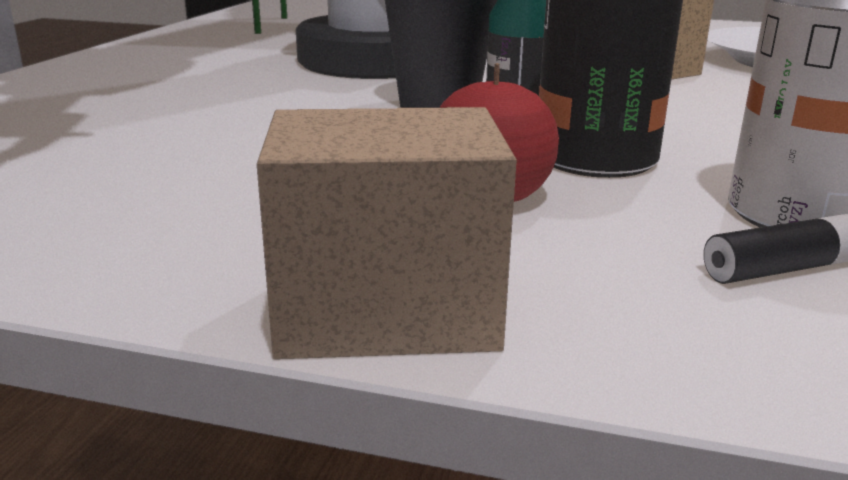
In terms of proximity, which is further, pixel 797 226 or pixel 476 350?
pixel 797 226

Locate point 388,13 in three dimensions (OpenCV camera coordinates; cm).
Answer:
(-2.5, -15.8, 53.6)

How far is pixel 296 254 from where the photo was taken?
0.825 ft

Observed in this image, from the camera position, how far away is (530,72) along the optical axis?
0.503 metres

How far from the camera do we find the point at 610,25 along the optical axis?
0.401 m

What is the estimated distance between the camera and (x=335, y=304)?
26.0 centimetres

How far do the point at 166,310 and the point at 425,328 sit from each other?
105mm

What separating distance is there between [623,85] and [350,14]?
31.9 cm

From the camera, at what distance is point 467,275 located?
26.0cm

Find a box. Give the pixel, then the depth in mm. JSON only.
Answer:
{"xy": [386, 231], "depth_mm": 251}

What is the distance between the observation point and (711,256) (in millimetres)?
324

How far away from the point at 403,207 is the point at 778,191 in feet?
0.678

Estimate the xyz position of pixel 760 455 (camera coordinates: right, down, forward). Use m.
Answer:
(0.100, 0.064, 0.228)

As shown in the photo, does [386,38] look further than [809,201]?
Yes

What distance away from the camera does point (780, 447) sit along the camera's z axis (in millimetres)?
230

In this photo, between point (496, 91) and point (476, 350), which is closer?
point (476, 350)

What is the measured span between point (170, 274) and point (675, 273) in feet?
0.708

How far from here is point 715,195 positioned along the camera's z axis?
1.367 ft
